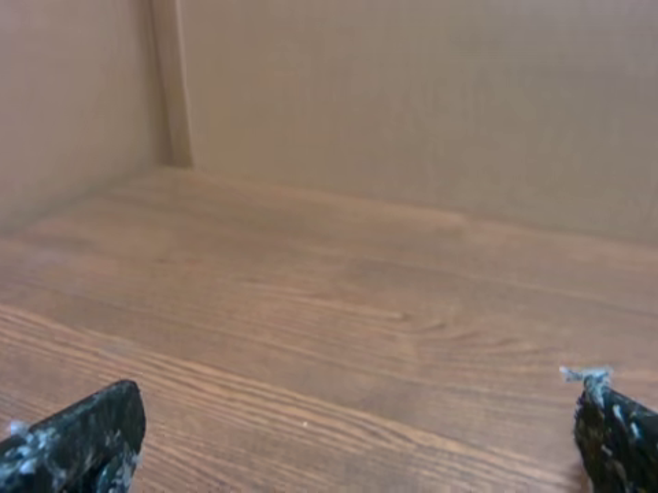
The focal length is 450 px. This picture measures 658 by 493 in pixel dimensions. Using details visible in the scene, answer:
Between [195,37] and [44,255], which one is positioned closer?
[44,255]

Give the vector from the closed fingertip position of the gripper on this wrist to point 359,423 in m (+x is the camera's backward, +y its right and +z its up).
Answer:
(-0.205, 0.015, -0.086)

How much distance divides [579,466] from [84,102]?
69.4 cm

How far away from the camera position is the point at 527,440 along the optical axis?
0.936 feet

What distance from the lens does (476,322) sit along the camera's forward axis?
0.39 metres

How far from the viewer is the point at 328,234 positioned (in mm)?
542

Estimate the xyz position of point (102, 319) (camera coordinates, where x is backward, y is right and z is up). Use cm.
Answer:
(-39.9, -19.5, -6.3)

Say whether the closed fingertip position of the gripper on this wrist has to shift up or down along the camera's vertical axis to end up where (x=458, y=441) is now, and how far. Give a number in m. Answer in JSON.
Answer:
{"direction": "down", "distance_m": 0.095}

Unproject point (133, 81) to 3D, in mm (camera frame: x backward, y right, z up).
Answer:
(-695, -294, 250)

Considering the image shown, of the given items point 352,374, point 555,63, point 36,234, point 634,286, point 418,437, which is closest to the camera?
point 418,437

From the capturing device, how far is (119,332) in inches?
15.13

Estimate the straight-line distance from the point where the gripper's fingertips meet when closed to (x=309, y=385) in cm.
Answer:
24.7

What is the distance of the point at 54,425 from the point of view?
0.07 meters

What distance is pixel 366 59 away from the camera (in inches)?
22.15

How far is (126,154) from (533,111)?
23.23 inches

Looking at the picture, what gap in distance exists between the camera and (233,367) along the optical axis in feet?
1.14

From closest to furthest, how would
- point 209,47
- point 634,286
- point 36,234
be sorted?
1. point 634,286
2. point 36,234
3. point 209,47

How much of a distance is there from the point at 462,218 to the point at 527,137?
5.13 inches

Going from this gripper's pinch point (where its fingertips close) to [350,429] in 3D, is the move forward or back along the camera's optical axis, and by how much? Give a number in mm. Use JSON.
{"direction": "forward", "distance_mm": 202}

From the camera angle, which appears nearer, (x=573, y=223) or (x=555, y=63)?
(x=555, y=63)

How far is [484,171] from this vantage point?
568mm

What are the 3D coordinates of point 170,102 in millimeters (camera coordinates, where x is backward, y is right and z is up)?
(-711, -244, 225)

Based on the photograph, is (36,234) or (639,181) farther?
(36,234)

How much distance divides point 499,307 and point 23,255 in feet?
1.62

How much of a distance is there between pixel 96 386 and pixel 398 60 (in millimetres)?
472

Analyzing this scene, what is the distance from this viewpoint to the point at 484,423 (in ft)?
0.98

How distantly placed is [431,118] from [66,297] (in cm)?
45.0
